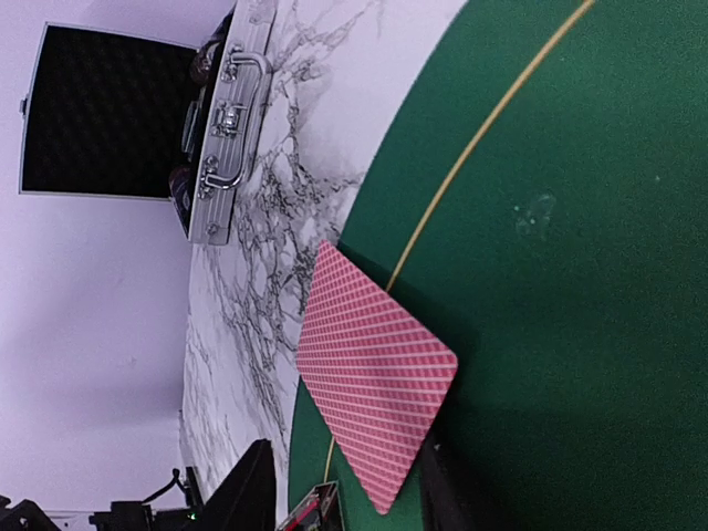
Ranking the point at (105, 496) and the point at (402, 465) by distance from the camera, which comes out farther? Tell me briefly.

Probably the point at (105, 496).

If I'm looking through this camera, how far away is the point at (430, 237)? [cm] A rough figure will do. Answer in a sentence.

The camera is 10 cm from the point at (430, 237).

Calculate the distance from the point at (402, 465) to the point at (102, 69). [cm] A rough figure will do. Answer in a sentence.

It's about 49 cm.

